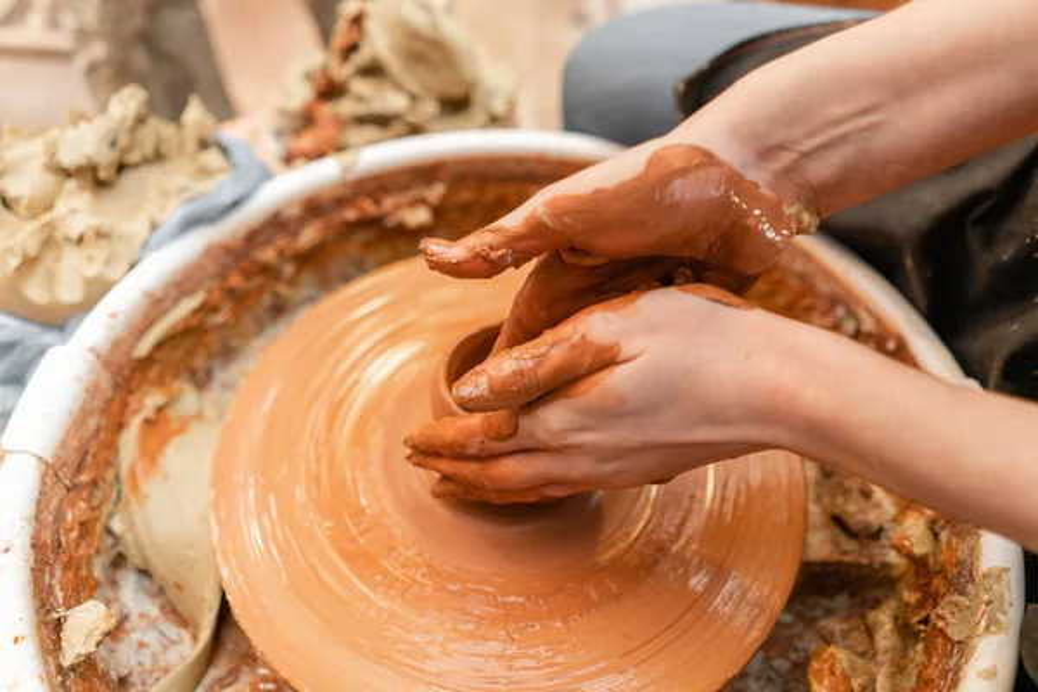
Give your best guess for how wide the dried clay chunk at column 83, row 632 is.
2.0 cm
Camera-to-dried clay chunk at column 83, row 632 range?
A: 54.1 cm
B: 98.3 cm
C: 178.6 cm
A: 54.1 cm
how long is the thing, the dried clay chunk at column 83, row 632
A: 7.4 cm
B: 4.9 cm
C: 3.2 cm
C: 3.2 cm
